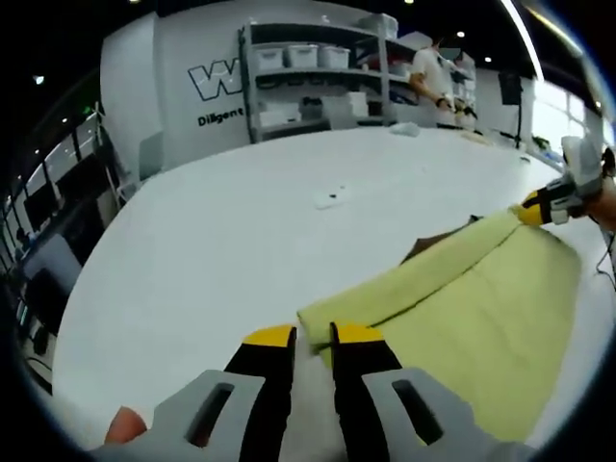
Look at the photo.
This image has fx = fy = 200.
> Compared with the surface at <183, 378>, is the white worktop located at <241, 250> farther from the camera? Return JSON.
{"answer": true}
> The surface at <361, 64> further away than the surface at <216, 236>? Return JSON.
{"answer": true}
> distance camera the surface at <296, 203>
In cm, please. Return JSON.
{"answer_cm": 28.3}
